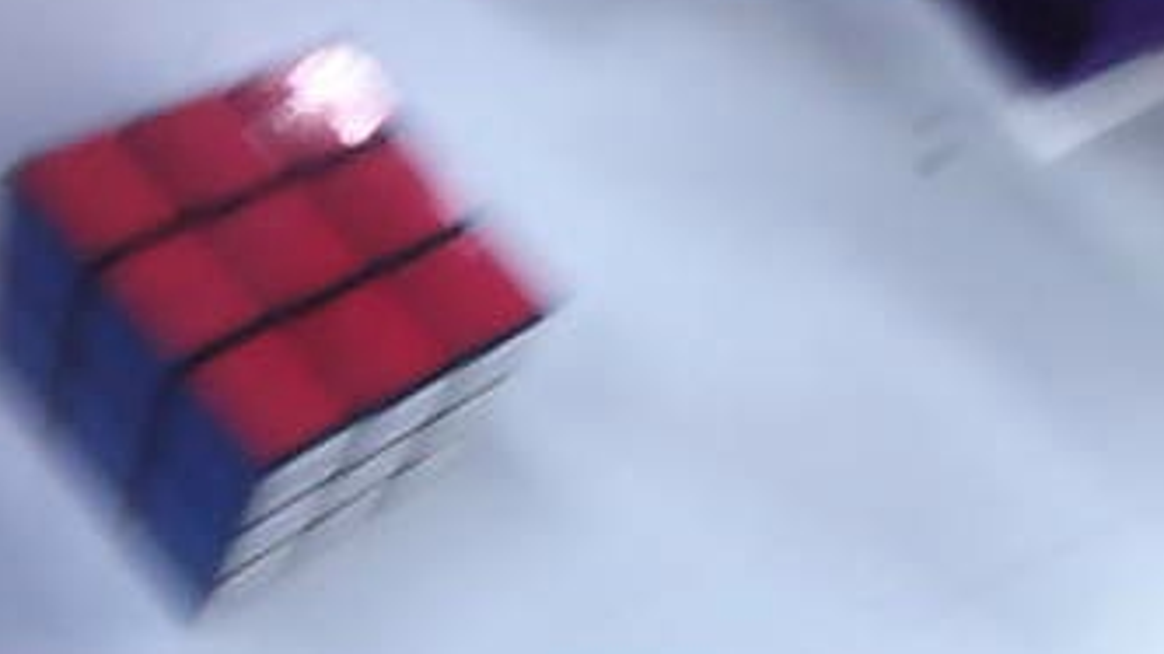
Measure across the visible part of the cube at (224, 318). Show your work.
Real size ~ 7.1 cm
Edges: (61, 435), (426, 175)
Size in the image = sqrt((426 - 61)**2 + (435 - 175)**2) = 448 px
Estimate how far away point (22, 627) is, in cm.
24.8
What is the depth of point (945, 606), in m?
0.332
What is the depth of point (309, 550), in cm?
27.5
